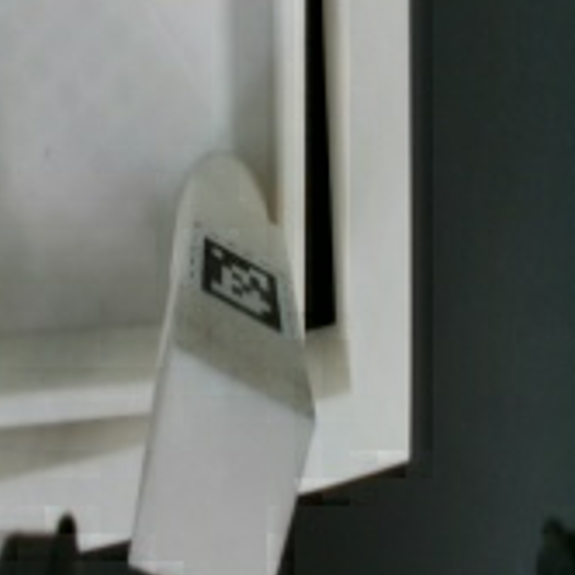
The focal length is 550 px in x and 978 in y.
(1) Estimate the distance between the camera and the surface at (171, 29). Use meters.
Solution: 0.178 meters
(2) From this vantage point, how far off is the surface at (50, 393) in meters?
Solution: 0.175 meters
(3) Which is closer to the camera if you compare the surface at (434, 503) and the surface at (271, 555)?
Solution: the surface at (271, 555)
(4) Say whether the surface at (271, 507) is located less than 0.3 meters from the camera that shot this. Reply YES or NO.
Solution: YES
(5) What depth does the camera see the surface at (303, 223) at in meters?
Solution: 0.185 meters
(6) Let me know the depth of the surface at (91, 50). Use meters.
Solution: 0.176 meters
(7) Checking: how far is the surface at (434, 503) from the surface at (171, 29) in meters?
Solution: 0.153 meters
